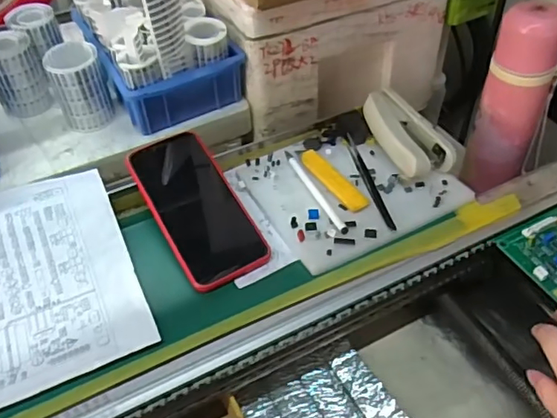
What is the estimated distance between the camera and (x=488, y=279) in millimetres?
586

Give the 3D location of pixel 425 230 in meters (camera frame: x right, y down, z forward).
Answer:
(0.138, 0.021, 0.497)

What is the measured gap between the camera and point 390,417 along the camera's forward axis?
48.1 cm

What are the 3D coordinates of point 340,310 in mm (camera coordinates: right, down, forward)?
(54, 88, 456)

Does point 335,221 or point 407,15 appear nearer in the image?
point 335,221

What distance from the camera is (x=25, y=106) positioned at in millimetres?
565

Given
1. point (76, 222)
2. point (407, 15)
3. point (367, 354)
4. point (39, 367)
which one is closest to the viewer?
point (39, 367)

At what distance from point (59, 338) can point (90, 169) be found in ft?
0.569

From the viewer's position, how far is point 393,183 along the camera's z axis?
0.532m

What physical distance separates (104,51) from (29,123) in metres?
0.117

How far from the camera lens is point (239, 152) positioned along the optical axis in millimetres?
563

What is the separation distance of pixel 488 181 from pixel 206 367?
1.351 feet

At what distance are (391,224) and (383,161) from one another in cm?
9.5

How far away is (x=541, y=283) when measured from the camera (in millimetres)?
468

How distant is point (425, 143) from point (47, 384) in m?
0.408

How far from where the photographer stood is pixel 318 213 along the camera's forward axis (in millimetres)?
503

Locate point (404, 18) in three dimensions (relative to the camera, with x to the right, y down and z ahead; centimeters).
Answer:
(14.2, -21.3, 59.1)

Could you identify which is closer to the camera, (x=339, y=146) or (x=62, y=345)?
(x=62, y=345)

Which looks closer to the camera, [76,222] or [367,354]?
[76,222]

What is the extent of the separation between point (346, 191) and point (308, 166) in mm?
53

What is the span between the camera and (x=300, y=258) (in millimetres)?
474

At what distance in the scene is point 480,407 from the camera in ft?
1.610

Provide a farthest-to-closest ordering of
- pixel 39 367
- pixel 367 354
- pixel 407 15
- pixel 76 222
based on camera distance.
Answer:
pixel 407 15 → pixel 367 354 → pixel 76 222 → pixel 39 367
